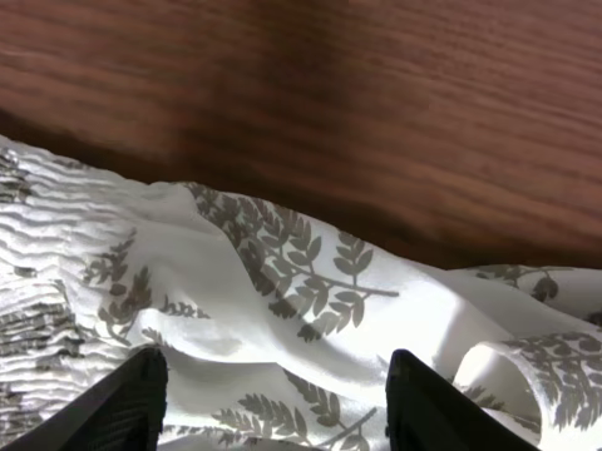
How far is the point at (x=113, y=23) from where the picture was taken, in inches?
6.3 inches

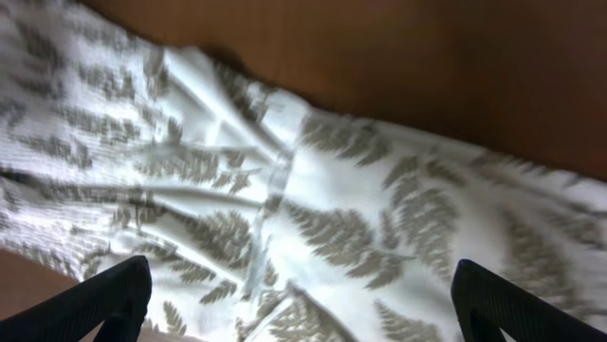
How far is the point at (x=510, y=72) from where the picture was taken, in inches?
9.8 inches

